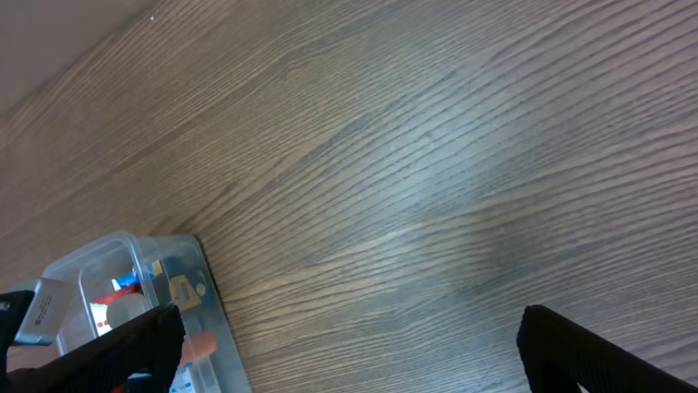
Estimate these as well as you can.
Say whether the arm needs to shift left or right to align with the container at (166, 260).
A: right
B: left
B
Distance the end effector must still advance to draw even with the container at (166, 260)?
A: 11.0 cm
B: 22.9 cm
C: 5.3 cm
B
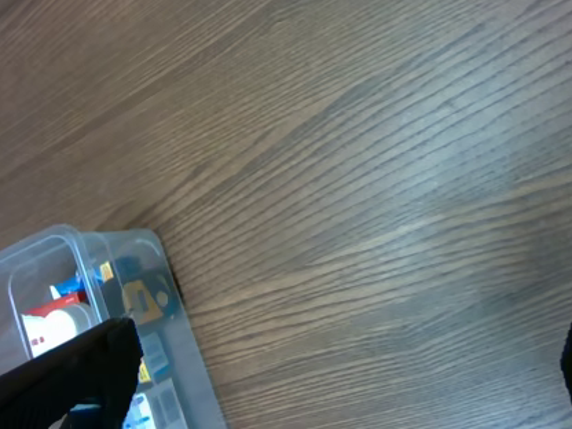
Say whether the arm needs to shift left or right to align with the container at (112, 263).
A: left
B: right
A
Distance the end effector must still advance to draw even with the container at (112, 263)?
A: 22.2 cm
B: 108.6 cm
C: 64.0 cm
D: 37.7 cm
A
